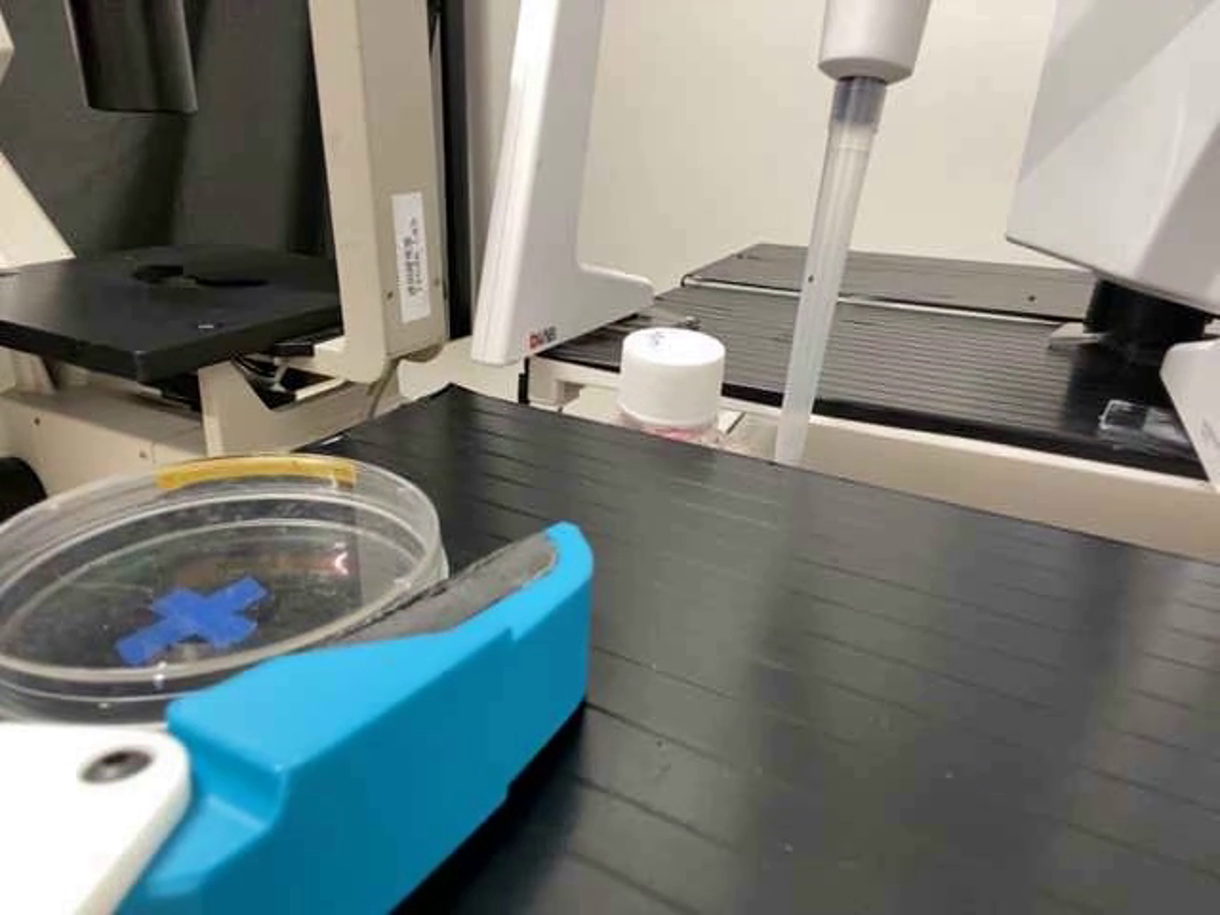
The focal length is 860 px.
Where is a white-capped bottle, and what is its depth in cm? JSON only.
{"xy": [671, 382], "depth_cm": 32.6}
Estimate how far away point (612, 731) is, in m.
0.156
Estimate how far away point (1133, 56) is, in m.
0.439
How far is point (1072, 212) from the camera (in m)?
0.502
